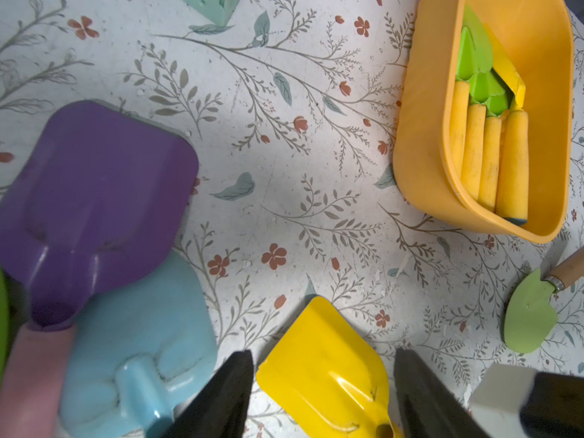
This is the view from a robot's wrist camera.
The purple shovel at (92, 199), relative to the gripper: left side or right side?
The answer is left.
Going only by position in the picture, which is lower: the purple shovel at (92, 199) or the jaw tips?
In the picture, the jaw tips appear lower than the purple shovel at (92, 199).
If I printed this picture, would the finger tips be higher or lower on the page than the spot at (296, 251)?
In the picture, the finger tips appear lower than the spot at (296, 251).
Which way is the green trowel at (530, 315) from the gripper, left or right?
That's right.
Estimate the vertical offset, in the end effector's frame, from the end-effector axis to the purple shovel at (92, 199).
A correction of 1.8 in up.
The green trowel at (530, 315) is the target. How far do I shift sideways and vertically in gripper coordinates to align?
The gripper should go 9.5 in right and 5.1 in down.
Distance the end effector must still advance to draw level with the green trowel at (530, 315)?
The green trowel at (530, 315) is 5.7 in ahead.
